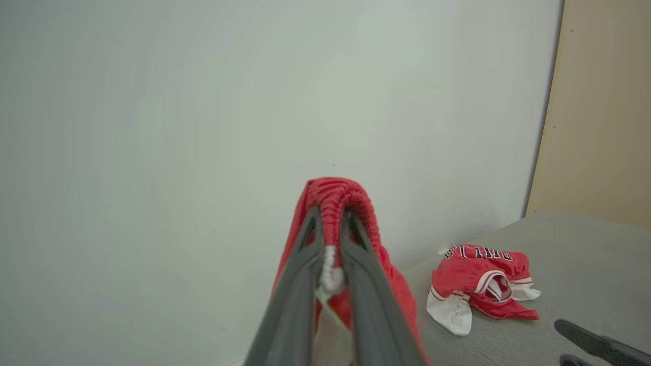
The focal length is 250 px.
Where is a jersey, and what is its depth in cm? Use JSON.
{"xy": [480, 279], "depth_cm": 46.5}
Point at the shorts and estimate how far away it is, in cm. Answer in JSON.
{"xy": [332, 201], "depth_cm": 9.3}
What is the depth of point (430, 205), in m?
0.98
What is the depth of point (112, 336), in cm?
49.6
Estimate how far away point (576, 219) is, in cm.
86.6
